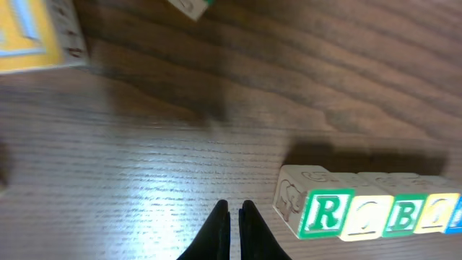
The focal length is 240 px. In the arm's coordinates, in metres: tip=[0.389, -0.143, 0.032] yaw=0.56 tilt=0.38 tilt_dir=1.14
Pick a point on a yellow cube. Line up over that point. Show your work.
Yellow cube: at (42, 44)
Going straight down, the gripper lands at: (208, 173)
Gap right in the image ~ -0.057 m
Gap up in the image ~ 0.063 m
Image right, in the arm's axes = (cos(yaw), sin(yaw)) = (cos(0.56), sin(0.56)) = (0.847, 0.531)
Image up, in the arm's axes = (-sin(yaw), cos(yaw)) = (-0.531, 0.847)
Move = gap right * image right + gap up * image up = -0.057 * (0.847, 0.531) + 0.063 * (-0.531, 0.847) = (-0.082, 0.023) m
Goal = tip + move = (0.389, -0.143) + (-0.082, 0.023) = (0.307, -0.120) m
Length of the move = sqrt((-0.082)**2 + 0.023**2) = 0.085 m
Lined up before the move (within 0.02 m)? 0.085 >= 0.02, so no
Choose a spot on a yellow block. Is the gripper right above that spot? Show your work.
Yellow block: at (438, 208)
Going straight down, the gripper lands at: (208, 173)
Gap right in the image ~ 0.148 m
Gap up in the image ~ -0.030 m
Image right, in the arm's axes = (cos(yaw), sin(yaw)) = (cos(0.56), sin(0.56)) = (0.847, 0.531)
Image up, in the arm's axes = (-sin(yaw), cos(yaw)) = (-0.531, 0.847)
Move = gap right * image right + gap up * image up = 0.148 * (0.847, 0.531) + (-0.030) * (-0.531, 0.847) = (0.141, 0.053) m
Goal = tip + move = (0.389, -0.143) + (0.141, 0.053) = (0.530, -0.090) m
Length of the move = sqrt(0.141**2 + 0.053**2) = 0.151 m
Lined up (within 0.02 m)? 0.151 >= 0.02, so no
